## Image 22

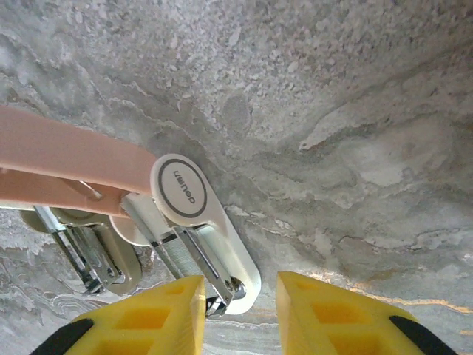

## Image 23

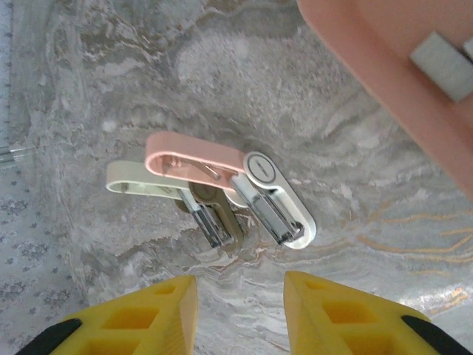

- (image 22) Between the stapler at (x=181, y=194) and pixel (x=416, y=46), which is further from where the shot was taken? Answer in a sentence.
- Comparing how far pixel (x=416, y=46) and the stapler at (x=181, y=194) are from the camera, the farther is the stapler at (x=181, y=194).
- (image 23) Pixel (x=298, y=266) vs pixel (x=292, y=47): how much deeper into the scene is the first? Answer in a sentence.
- Subtracting the depth of pixel (x=292, y=47) from that of pixel (x=298, y=266) gives 1.6 inches.
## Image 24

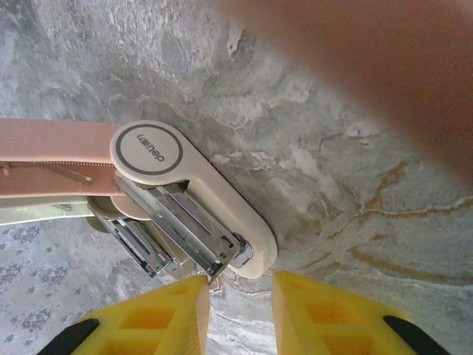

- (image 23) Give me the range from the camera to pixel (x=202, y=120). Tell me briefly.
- The range from the camera to pixel (x=202, y=120) is 8.6 inches.
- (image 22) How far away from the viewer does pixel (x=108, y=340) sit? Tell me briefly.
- Looking through the camera, pixel (x=108, y=340) is about 2.3 inches away.
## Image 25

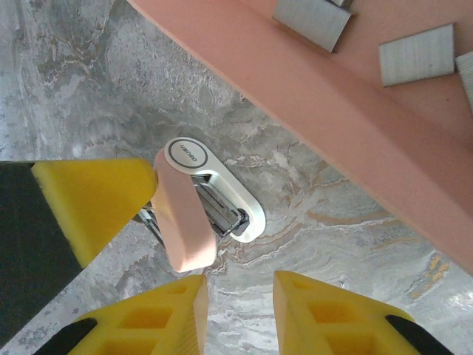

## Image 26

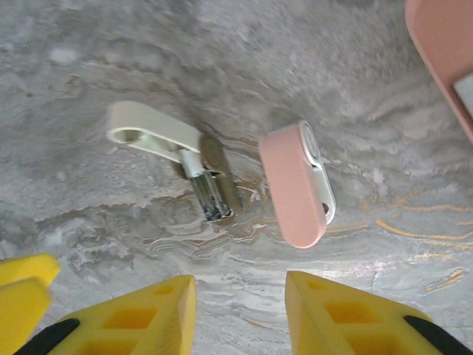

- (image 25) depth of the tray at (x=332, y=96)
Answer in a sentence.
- In camera coordinates, the tray at (x=332, y=96) has a depth of 3.2 inches.
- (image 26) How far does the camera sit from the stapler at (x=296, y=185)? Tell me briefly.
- The stapler at (x=296, y=185) is at a depth of 5.8 inches.
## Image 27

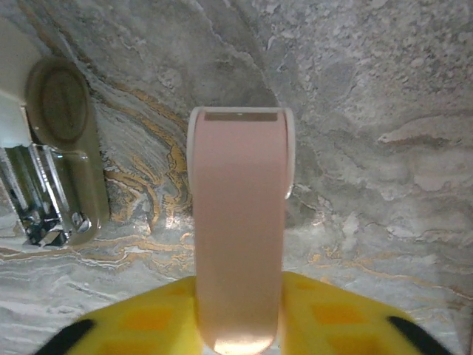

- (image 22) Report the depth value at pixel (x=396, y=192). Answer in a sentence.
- From where the picture was taken, pixel (x=396, y=192) is about 3.2 inches away.
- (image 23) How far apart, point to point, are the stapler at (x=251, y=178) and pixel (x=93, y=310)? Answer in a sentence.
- distance from the stapler at (x=251, y=178) to pixel (x=93, y=310) is roughly 4.4 inches
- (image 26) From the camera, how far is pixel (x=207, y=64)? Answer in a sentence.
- Relative to the camera, pixel (x=207, y=64) sits at a depth of 7.5 inches.
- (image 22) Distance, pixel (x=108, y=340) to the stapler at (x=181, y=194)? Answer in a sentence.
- The distance of pixel (x=108, y=340) from the stapler at (x=181, y=194) is about 1.8 inches.
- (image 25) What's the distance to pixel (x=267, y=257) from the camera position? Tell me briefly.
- The camera is separated from pixel (x=267, y=257) by 6.2 inches.
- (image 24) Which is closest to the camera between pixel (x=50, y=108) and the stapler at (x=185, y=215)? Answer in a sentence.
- Pixel (x=50, y=108) and the stapler at (x=185, y=215) differ in depth, and the closer of them is the stapler at (x=185, y=215).
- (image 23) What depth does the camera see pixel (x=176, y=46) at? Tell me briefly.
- The picture puts pixel (x=176, y=46) at a depth of 8.4 inches.
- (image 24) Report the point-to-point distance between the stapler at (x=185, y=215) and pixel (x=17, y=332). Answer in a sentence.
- A straight line from the stapler at (x=185, y=215) to pixel (x=17, y=332) would be 26.6 inches long.
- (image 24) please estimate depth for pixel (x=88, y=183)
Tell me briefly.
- Pixel (x=88, y=183) is at a depth of 4.0 inches.
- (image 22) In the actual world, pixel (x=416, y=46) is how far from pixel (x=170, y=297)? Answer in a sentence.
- Measured in 3D, the distance from pixel (x=416, y=46) to pixel (x=170, y=297) is 3.5 inches.
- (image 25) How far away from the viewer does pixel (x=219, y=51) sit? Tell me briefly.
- The range from the camera to pixel (x=219, y=51) is 3.3 inches.
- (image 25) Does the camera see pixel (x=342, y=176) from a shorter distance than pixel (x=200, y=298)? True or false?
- False
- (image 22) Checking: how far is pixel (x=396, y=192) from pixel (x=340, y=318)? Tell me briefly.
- The estimated distance from pixel (x=340, y=318) to pixel (x=396, y=192) is 1.5 inches.
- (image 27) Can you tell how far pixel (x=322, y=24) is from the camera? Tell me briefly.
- The camera is separated from pixel (x=322, y=24) by 3.2 inches.
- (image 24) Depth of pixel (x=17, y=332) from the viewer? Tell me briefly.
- Pixel (x=17, y=332) appears at a camera distance of 21.7 inches.
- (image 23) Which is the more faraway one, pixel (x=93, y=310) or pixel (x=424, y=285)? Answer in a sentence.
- Between pixel (x=93, y=310) and pixel (x=424, y=285), the more distant from the lens is pixel (x=424, y=285).
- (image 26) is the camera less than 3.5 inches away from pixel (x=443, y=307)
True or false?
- False
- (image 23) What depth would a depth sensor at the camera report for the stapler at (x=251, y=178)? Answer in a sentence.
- Along the camera's viewing axis, the stapler at (x=251, y=178) is 6.6 inches out.
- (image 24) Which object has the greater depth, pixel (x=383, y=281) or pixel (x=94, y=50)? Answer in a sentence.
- Checking pixel (x=383, y=281) against pixel (x=94, y=50), the farther from the camera turns out to be pixel (x=94, y=50).
